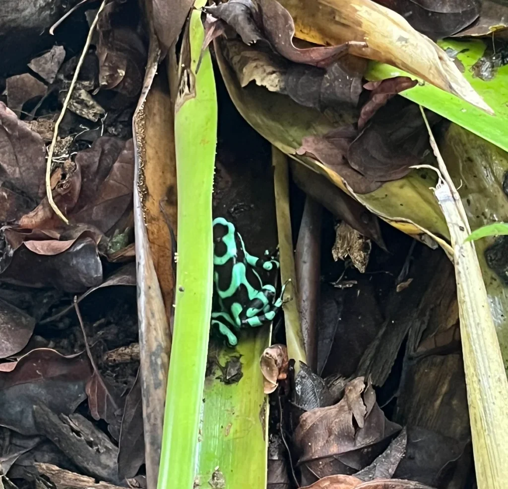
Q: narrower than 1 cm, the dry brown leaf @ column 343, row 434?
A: no
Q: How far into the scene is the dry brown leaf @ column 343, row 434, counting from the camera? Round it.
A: about 22 cm
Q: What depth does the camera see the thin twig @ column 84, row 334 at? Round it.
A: about 25 cm
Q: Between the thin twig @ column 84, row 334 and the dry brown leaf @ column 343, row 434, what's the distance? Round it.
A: about 9 cm
